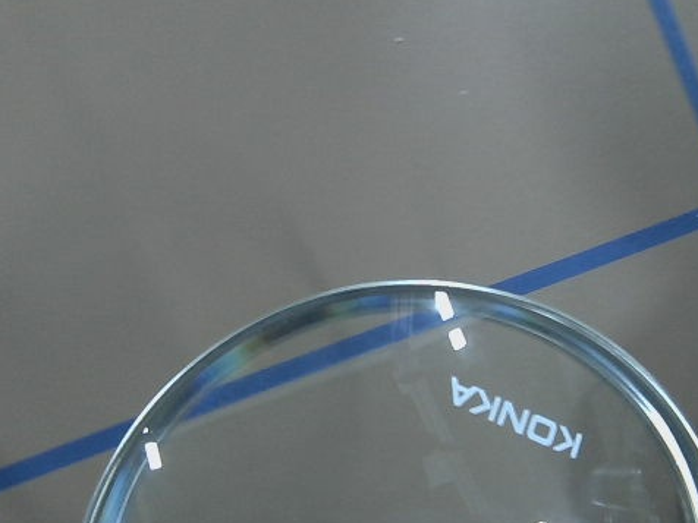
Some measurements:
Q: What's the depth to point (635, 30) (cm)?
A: 34.2 centimeters
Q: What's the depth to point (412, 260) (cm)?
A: 33.3 centimeters
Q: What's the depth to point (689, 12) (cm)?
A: 34.3 centimeters
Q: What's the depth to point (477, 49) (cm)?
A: 34.0 centimeters
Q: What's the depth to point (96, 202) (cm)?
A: 33.2 centimeters
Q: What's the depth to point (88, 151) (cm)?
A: 33.3 centimeters
